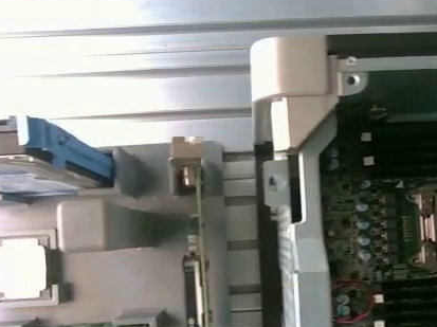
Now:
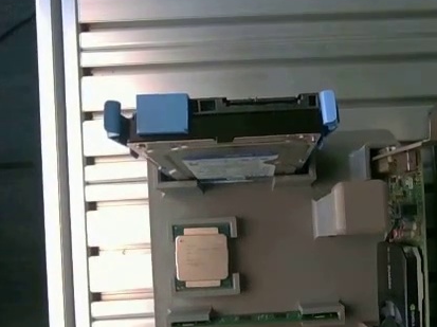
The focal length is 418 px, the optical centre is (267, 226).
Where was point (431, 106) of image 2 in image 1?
hidden
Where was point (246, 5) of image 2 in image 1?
[78, 19]
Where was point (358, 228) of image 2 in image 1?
[75, 246]
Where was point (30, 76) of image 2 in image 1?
out of view
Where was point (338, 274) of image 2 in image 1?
[160, 285]
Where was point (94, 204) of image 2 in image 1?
out of view
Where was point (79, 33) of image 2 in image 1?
out of view
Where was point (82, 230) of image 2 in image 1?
out of view
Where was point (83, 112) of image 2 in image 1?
out of view
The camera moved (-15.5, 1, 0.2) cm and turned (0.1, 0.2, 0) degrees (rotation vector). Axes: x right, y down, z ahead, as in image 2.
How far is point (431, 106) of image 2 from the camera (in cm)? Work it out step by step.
Match in image 1: hidden, so can't triangulate
Depth ≈ 37.7 cm
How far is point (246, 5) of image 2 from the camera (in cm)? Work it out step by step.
Match in image 1: (78, 19)
Lens distortion: small
With the camera's turn undone = (78, 19) rotated by (-0.1, -0.2, 0) degrees = (76, 20)
Disparity in x = 76 − 246 = -170 px
Pixels from centre = 76 − 267 = -191 px
Depth = (focal length × move right − pixels from centre × move ahead) / disparity = (418 × (-15.5) − (-191) × 0.2) / (-170) = (-6479 − (-38.2)) / (-170) = -6440.8 / (-170) = 37.9 cm
